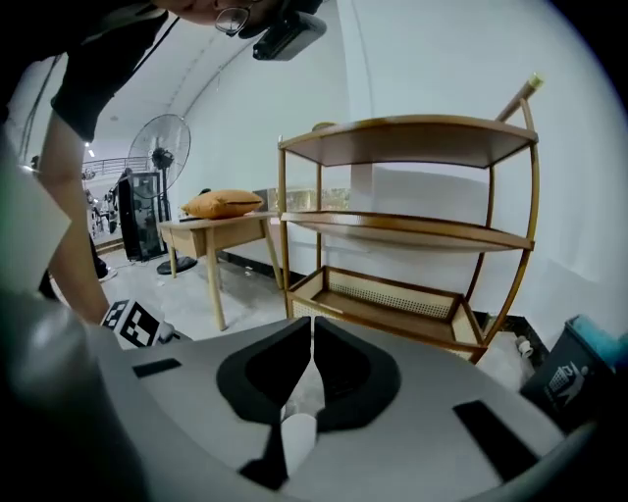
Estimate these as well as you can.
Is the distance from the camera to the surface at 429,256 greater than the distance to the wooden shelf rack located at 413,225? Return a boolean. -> True
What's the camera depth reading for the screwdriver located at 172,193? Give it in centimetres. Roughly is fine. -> Not in view
